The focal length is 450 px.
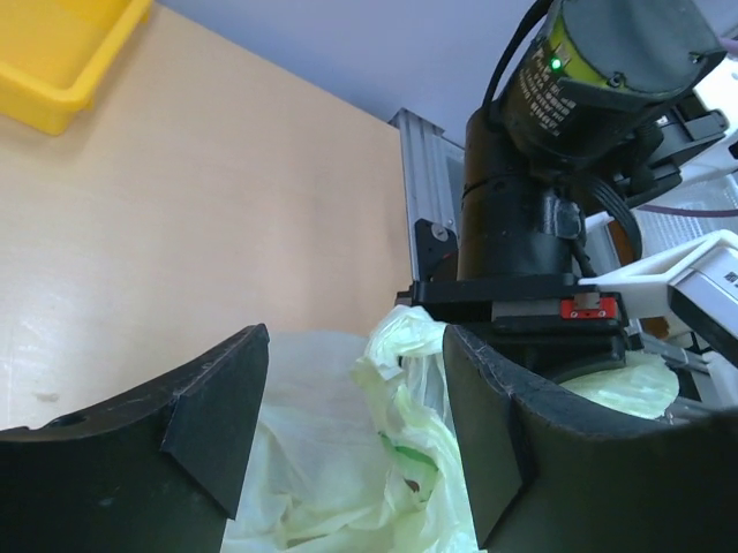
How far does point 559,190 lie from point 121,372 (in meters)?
0.321

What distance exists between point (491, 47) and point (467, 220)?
50.2cm

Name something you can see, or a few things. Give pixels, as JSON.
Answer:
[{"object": "handle", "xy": [398, 380]}]

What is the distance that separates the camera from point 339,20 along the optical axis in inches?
22.08

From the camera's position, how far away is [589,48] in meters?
0.157

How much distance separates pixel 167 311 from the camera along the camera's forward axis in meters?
0.373

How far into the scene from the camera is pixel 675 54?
161 millimetres

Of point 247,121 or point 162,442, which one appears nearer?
point 162,442

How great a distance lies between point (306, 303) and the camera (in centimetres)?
45.8

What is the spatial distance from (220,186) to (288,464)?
1.028 ft

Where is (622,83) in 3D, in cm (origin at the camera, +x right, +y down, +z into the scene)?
(8.8, -7.1, 15.8)

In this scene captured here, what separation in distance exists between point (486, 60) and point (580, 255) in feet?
1.721

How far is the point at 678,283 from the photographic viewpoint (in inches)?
6.53

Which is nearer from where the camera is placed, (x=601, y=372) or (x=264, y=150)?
(x=601, y=372)

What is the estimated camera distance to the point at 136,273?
37.1cm

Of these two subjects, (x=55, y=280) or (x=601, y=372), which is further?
(x=55, y=280)

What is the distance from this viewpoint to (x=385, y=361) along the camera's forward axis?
162 mm

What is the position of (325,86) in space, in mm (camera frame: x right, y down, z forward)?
(-67, -282, 646)
